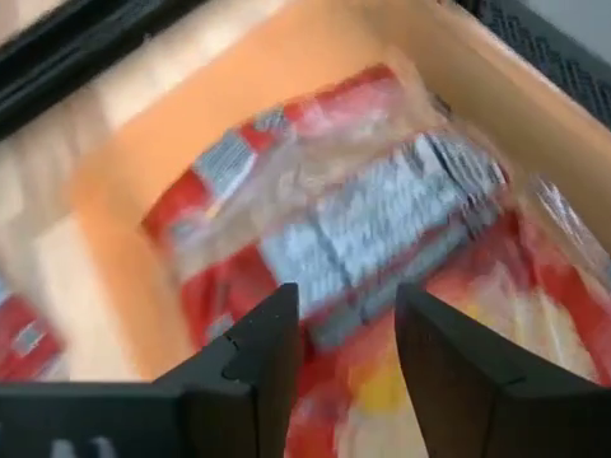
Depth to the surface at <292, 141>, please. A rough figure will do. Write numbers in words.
one hundred ninety-five millimetres
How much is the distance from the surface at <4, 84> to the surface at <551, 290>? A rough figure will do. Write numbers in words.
three hundred ninety-five millimetres
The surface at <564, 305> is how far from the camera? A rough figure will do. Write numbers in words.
one hundred seventy-one millimetres
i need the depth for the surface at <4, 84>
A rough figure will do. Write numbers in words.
three hundred nineteen millimetres
